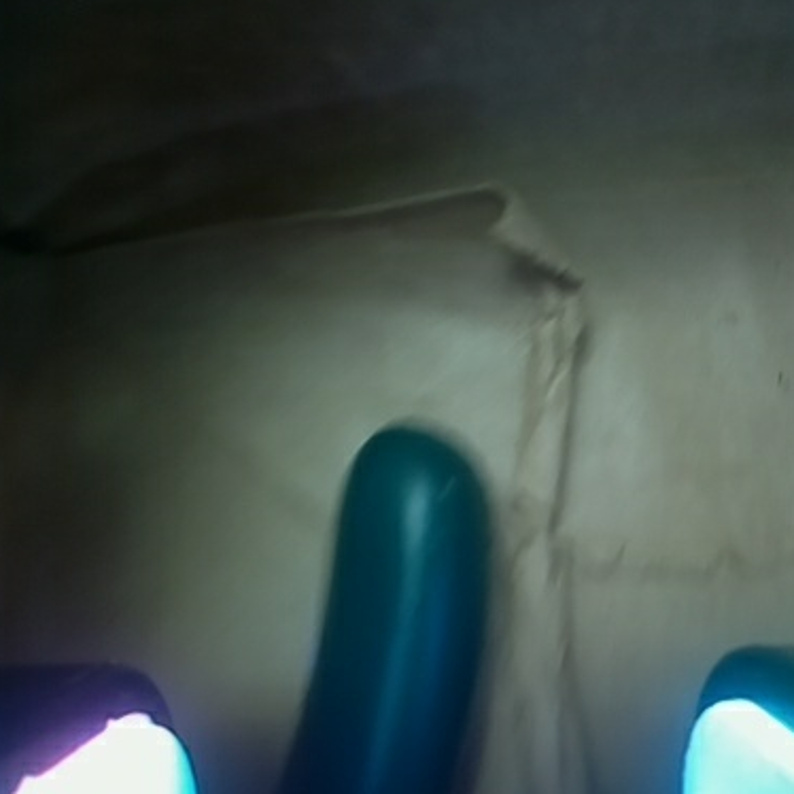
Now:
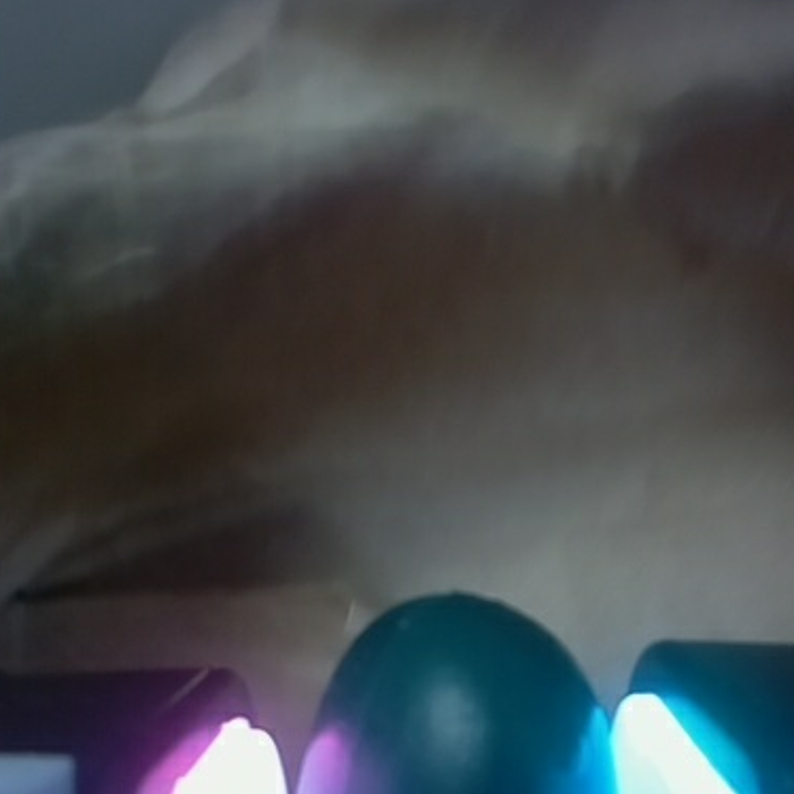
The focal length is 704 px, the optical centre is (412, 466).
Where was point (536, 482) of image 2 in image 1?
[701, 114]
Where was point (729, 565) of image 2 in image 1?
out of view
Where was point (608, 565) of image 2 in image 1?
[788, 223]
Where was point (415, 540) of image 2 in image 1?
[541, 181]
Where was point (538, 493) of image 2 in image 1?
[703, 129]
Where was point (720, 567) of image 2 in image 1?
out of view
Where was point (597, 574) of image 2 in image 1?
[775, 233]
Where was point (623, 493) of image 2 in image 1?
out of view
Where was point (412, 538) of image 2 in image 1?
[539, 178]
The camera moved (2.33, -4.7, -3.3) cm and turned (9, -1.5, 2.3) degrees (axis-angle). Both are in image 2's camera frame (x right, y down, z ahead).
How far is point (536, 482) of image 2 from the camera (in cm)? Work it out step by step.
Same point in image 1: (701, 114)
Lens distortion: too large to triangulate
Depth by eye ≈ 15.7 cm
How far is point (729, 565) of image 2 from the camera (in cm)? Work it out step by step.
Same point in image 1: out of view, so can't triangulate
Depth by eye ≈ 14.8 cm
